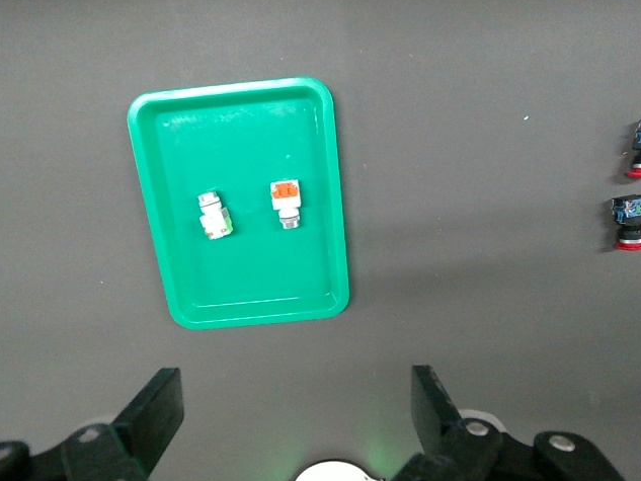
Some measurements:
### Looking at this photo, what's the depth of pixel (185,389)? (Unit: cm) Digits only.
63.8

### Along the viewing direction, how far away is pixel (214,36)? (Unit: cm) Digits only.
50.0

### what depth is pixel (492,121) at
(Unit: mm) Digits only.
529

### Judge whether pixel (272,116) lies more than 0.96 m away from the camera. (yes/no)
No.

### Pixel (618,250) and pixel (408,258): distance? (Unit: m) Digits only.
0.316

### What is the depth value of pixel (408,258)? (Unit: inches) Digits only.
22.9

